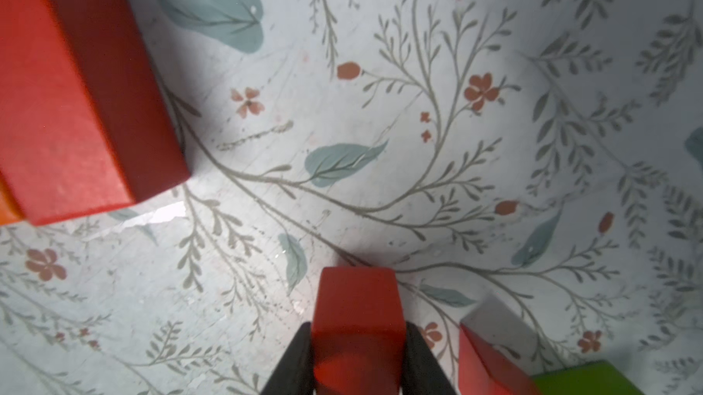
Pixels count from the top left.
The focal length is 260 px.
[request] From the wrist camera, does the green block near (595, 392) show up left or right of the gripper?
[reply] right
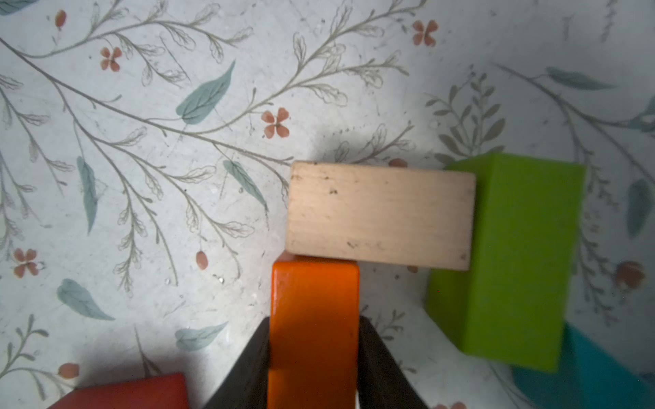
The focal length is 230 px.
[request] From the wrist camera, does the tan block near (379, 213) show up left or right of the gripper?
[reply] right
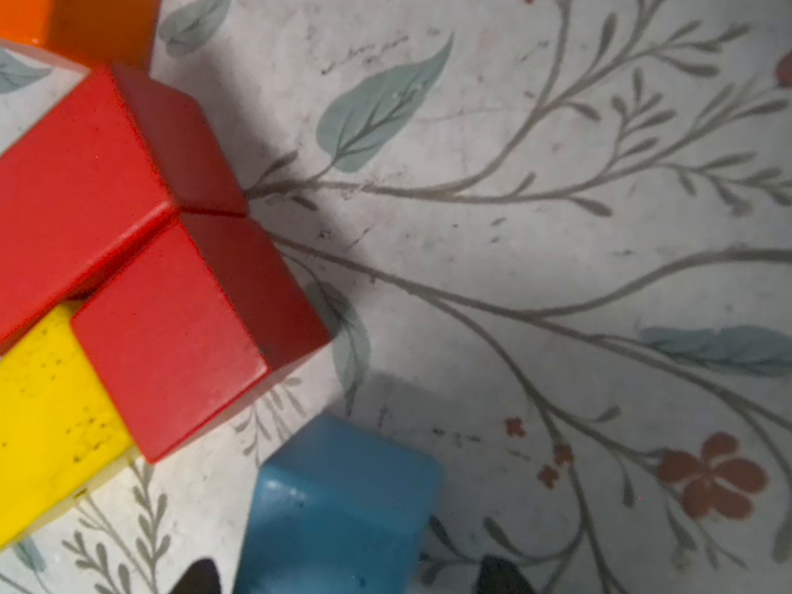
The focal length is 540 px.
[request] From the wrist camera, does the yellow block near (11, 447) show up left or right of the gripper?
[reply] left
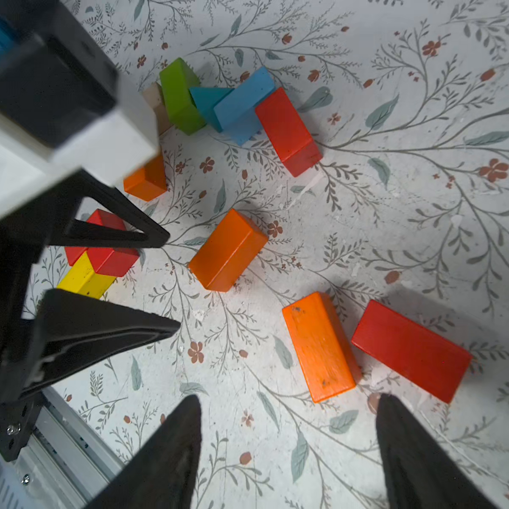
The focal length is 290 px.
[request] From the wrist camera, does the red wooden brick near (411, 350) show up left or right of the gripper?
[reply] right
